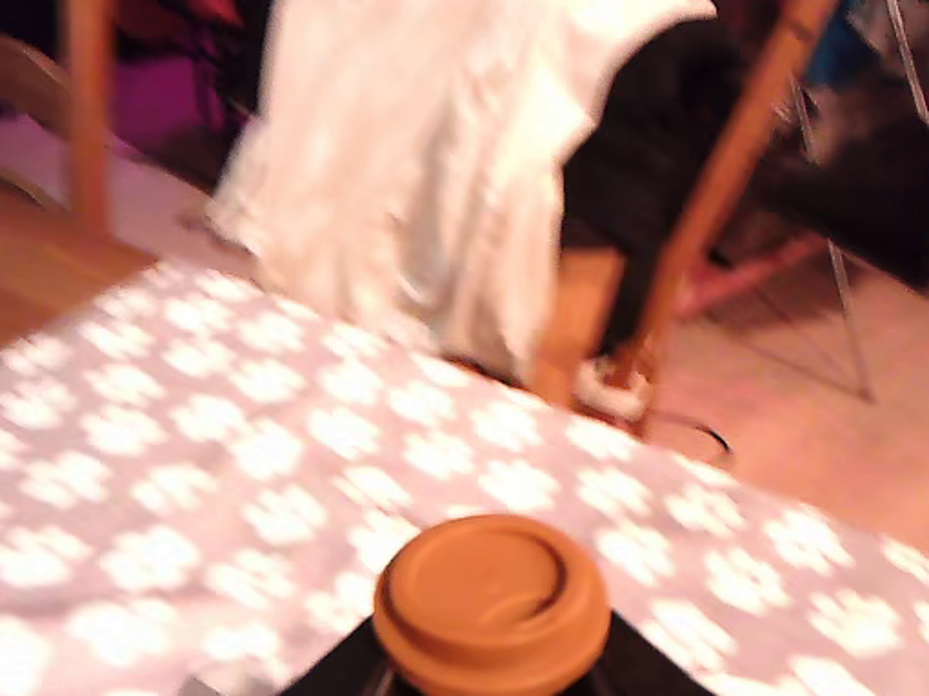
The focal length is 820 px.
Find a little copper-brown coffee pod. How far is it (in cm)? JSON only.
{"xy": [491, 616], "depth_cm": 10.3}
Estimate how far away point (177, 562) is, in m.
0.336
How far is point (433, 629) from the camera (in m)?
0.101
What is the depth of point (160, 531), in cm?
34.9
